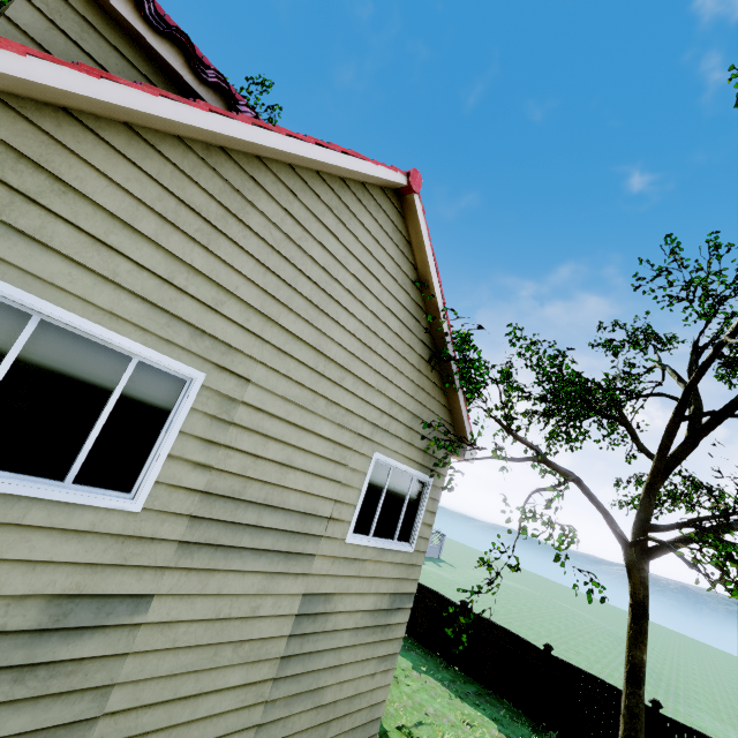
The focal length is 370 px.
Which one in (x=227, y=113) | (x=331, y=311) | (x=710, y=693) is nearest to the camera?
(x=227, y=113)

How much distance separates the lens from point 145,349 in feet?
11.0

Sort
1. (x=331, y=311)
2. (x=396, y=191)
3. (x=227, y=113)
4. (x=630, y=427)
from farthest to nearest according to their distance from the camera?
(x=630, y=427)
(x=396, y=191)
(x=331, y=311)
(x=227, y=113)

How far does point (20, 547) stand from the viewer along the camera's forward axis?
2.82m

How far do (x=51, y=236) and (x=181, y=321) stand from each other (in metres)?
1.12

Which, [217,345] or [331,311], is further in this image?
[331,311]

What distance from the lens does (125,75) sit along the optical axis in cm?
351

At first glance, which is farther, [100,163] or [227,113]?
[227,113]

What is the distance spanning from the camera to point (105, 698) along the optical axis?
10.8ft

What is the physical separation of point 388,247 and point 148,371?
3.86 m

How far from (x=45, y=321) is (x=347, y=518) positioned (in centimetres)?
430

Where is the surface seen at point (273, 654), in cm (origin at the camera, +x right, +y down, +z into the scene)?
(-120, 359, 464)

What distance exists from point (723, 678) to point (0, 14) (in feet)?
164

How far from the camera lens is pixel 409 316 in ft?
20.9

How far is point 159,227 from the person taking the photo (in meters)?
3.39

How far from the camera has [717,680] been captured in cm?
2808

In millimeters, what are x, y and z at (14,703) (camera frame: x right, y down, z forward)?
(-2742, 2590, 2854)

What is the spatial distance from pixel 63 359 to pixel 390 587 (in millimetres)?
5903

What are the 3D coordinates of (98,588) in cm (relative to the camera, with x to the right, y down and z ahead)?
(-235, 191, 321)

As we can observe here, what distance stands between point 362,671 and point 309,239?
6713 millimetres

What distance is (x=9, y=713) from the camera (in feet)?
9.30

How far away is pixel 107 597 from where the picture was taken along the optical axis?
3.28m

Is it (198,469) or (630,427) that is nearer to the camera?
(198,469)
